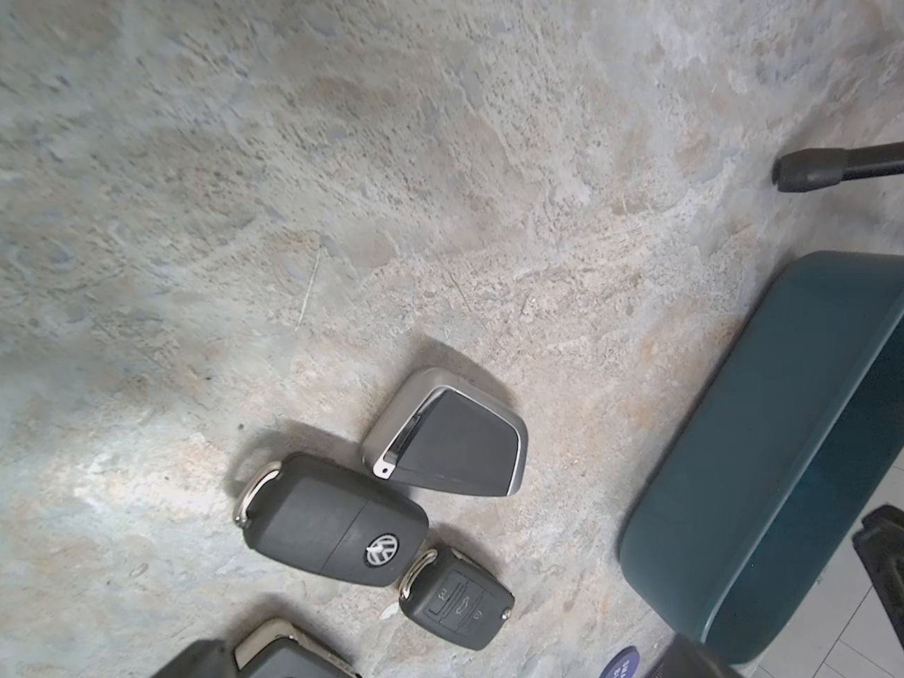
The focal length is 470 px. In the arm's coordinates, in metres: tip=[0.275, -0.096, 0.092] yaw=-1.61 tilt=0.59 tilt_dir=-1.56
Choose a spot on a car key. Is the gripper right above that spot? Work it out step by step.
Car key: pixel (321, 518)
Going straight down, the gripper lands at: (331, 483)
Gap right in the picture ≈ -0.005 m
Gap up in the picture ≈ -0.009 m
Picture right, in the arm's axes = (cos(yaw), sin(yaw)) = (cos(-1.61), sin(-1.61)) = (-0.039, -0.999)
Picture up, in the arm's axes = (-sin(yaw), cos(yaw)) = (0.999, -0.039)
Move = gap right · picture right + gap up · picture up = -0.005 · (-0.039, -0.999) + (-0.009) · (0.999, -0.039) = (-0.009, 0.005) m
Target = tip + move = (0.275, -0.096) + (-0.009, 0.005) = (0.266, -0.091) m
Distance to move = √((-0.009)² + 0.005²) = 0.010 m
Lined up (within 0.02 m)? 0.010 < 0.02, so yes
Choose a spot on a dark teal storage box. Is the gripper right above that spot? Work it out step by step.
Dark teal storage box: pixel (829, 378)
Going straight down, the gripper lands at: (331, 483)
Gap right in the picture ≈ 0.231 m
Gap up in the picture ≈ -0.005 m (as if seen from straight overhead; perspective puts the point's pixel above the landing spot)
Picture right, in the arm's axes = (cos(yaw), sin(yaw)) = (cos(-1.61), sin(-1.61)) = (-0.039, -0.999)
Picture up, in the arm's axes = (-sin(yaw), cos(yaw)) = (0.999, -0.039)
Move = gap right · picture right + gap up · picture up = 0.231 · (-0.039, -0.999) + (-0.005) · (0.999, -0.039) = (-0.014, -0.231) m
Target = tip + move = (0.275, -0.096) + (-0.014, -0.231) = (0.261, -0.327) m
Distance to move = √((-0.014)² + (-0.231)²) = 0.231 m
Lined up (within 0.02 m)? 0.231 ≥ 0.02, so no
